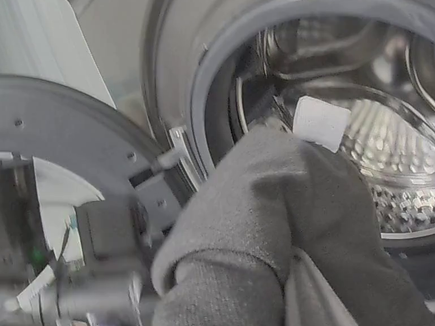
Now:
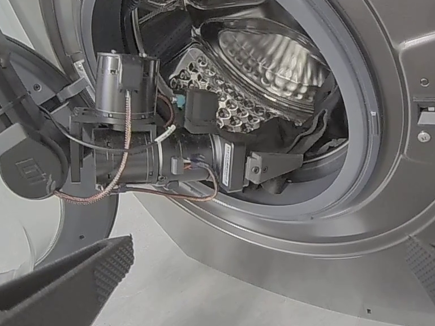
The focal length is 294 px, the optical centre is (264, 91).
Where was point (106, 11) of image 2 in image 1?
[220, 75]
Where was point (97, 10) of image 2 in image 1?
[218, 74]
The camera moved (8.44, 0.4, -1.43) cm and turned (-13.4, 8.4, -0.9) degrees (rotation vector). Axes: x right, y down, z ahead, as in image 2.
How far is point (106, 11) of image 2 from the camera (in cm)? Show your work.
Same point in image 1: (220, 75)
Lens distortion: too large to triangulate
Depth ≈ 27.9 cm
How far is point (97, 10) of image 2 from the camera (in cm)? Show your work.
Same point in image 1: (218, 74)
Lens distortion: too large to triangulate
Depth ≈ 26.2 cm
